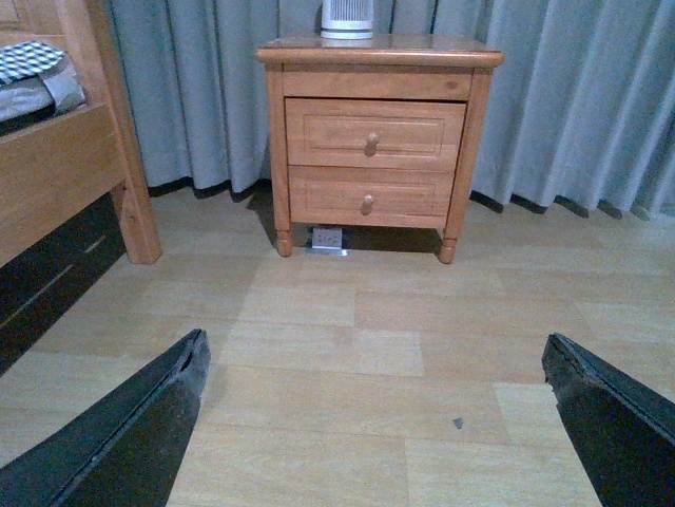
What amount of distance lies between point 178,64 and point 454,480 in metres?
1.11

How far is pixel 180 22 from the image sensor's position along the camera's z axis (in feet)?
3.35

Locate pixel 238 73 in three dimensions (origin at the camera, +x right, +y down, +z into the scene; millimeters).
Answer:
(-254, -481, 1084)

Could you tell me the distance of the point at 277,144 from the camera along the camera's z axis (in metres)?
0.90

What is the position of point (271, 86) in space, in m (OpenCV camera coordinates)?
(-0.132, -0.348, 0.843)

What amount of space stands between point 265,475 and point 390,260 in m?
0.63

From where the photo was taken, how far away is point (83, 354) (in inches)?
31.44

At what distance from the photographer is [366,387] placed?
0.74 meters

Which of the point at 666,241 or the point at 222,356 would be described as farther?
the point at 666,241

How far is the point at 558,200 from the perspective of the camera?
55.06 inches

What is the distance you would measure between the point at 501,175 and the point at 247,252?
2.492 feet

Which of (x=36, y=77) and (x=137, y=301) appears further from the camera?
(x=137, y=301)

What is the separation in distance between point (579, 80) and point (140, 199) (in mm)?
1106

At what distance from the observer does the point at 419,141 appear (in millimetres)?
878

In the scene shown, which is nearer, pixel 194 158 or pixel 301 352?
pixel 301 352

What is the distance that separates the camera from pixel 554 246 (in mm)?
1146

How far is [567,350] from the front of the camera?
9.3cm

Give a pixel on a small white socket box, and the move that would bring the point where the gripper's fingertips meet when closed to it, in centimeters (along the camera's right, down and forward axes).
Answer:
(328,239), offset (-3.2, -7.5, 101.3)
